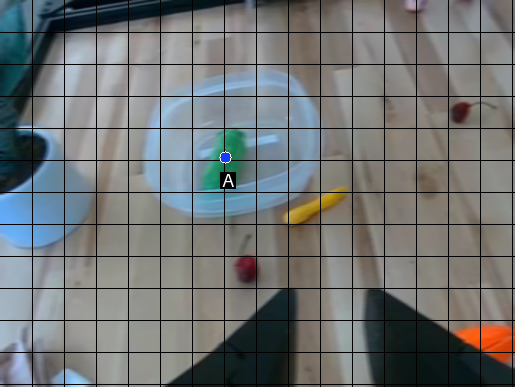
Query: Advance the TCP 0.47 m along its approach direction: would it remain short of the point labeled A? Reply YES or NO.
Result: NO
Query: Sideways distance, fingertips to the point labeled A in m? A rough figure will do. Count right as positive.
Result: -0.09
